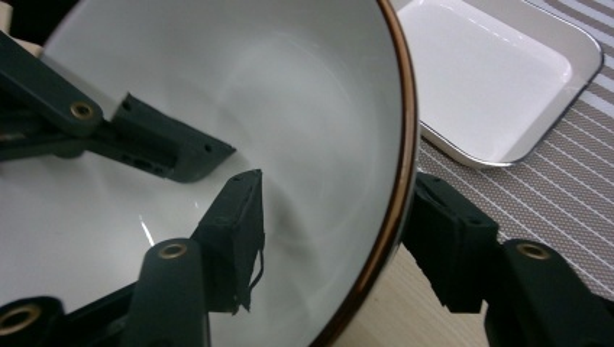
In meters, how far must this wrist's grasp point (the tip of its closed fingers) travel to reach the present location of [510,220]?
0.13

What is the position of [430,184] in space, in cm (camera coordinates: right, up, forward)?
(3.5, -0.3, 8.7)

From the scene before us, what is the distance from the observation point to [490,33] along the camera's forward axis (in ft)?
0.82

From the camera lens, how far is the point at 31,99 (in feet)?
0.28

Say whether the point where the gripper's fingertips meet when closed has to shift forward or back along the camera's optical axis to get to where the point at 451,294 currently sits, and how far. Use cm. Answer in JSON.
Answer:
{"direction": "back", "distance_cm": 4.1}

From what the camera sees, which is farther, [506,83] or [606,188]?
[506,83]

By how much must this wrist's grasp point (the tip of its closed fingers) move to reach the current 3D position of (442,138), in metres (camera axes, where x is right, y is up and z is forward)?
(0.075, 0.028, 0.081)

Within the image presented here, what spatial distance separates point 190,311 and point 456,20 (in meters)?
0.29

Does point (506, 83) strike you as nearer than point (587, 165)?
No

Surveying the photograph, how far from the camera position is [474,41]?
9.73 inches

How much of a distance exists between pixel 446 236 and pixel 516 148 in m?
0.17

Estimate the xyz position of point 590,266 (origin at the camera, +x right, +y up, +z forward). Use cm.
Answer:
(15.6, -5.2, 17.2)

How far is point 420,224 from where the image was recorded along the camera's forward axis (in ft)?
0.27

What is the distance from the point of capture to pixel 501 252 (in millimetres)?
65

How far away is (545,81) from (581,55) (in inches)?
1.31

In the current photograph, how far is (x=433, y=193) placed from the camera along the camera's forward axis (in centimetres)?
8.2

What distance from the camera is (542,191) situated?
192 millimetres

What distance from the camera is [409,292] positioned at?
0.17m

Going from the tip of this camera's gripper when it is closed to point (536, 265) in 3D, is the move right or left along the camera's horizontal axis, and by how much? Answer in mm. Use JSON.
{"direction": "right", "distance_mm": 36}

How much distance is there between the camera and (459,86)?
0.747ft

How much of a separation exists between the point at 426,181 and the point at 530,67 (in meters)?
0.21

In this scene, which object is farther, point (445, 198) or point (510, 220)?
point (510, 220)

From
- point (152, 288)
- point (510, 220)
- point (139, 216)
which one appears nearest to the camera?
point (152, 288)

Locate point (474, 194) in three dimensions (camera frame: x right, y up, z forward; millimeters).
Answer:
(102, -13, 192)

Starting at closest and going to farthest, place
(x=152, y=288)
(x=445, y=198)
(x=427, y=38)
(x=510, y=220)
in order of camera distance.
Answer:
(x=152, y=288), (x=445, y=198), (x=510, y=220), (x=427, y=38)

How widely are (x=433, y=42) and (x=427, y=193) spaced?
208 mm

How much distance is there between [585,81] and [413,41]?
0.12 meters
